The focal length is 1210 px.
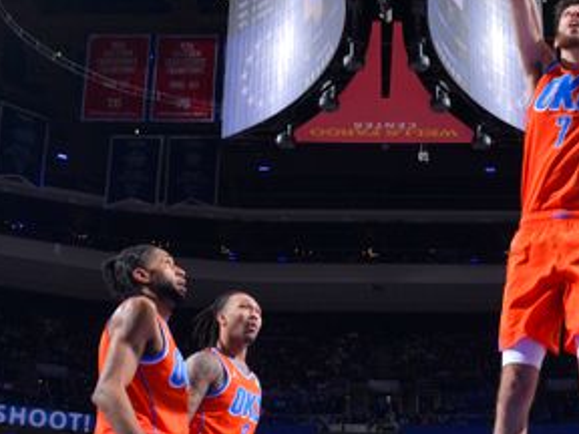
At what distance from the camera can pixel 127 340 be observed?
5.80 m

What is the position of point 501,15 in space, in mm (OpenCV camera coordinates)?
(2902, -2762, 16402)

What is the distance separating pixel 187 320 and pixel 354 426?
7.99m

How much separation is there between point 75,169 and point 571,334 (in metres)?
37.2

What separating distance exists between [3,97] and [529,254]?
1339 inches

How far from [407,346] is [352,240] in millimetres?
4459

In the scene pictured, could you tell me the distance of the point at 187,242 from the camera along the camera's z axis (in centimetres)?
4094

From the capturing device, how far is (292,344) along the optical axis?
138 feet

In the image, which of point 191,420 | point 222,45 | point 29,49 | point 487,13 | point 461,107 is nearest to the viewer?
point 191,420

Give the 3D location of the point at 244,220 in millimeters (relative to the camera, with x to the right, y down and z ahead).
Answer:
(-1484, 110, 41092)

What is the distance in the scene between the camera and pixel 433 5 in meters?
17.0

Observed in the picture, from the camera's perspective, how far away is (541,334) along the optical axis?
531cm

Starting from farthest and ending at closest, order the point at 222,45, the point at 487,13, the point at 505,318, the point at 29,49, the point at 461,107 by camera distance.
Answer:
the point at 29,49, the point at 222,45, the point at 461,107, the point at 487,13, the point at 505,318

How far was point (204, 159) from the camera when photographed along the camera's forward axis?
34682mm

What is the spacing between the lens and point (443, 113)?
21.7 meters

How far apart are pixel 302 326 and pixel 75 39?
14.1 m

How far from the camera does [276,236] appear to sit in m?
40.9

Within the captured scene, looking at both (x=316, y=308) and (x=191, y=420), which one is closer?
(x=191, y=420)

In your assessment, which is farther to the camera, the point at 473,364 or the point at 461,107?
the point at 473,364

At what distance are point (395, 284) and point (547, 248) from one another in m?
34.9

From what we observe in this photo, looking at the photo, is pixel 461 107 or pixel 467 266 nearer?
pixel 461 107

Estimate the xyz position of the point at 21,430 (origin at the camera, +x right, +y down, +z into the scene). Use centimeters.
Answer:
(-857, 690, 3982)

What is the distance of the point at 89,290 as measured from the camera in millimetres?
41676
